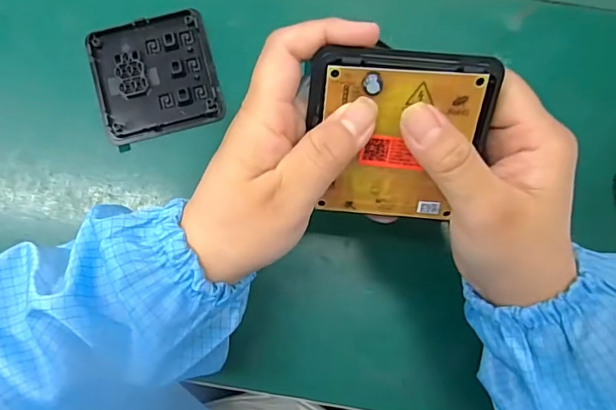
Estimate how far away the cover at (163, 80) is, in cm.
32.8
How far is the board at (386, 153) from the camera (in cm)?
22.0
